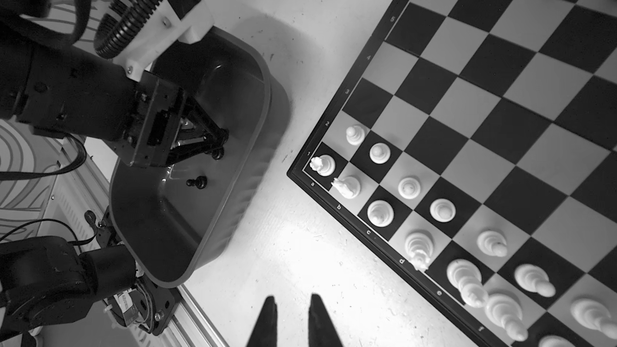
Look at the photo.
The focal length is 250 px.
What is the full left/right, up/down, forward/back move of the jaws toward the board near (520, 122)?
Right: 16.0 cm, up: 3.9 cm and forward: 10.0 cm
